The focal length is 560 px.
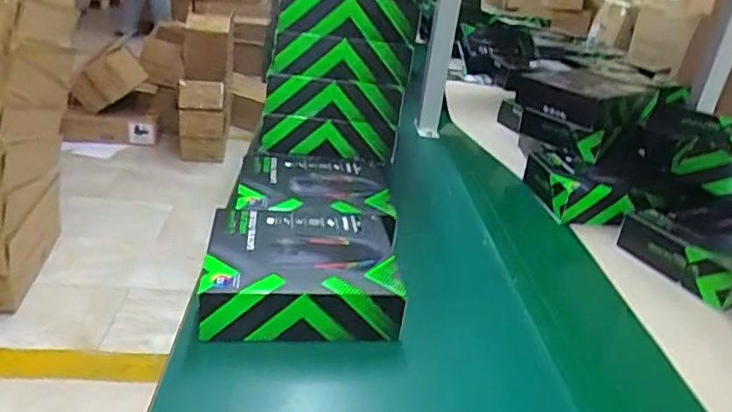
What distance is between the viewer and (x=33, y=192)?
163.2cm

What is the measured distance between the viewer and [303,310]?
0.496 m

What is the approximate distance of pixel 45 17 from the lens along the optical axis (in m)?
1.449

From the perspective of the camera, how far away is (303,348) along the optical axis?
50.9cm

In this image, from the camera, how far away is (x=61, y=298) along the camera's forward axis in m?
1.631

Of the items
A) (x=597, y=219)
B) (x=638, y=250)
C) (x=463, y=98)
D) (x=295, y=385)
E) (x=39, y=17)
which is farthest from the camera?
(x=39, y=17)

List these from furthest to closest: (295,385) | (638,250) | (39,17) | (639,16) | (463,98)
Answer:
1. (639,16)
2. (39,17)
3. (463,98)
4. (638,250)
5. (295,385)

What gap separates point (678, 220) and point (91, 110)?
2.325m

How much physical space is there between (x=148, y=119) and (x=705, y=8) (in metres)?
2.215

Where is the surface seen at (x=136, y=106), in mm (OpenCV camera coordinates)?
(-1015, -439, 2483)

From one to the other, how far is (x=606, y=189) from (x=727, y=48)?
0.483 meters

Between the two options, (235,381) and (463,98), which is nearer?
(235,381)

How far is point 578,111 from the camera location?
0.896m

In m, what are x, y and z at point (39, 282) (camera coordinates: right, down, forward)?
(-0.963, 0.226, 1.659)

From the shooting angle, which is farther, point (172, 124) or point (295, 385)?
point (172, 124)

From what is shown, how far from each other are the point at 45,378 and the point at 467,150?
3.733 feet

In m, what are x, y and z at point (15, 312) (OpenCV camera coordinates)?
(-0.955, 0.290, 1.530)

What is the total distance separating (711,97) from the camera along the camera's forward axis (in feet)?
3.601

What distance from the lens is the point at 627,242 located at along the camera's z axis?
743mm

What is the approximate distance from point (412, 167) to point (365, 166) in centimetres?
25.5

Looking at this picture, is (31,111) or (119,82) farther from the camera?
(119,82)

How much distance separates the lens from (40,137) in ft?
5.325

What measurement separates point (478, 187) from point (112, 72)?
186.2 centimetres
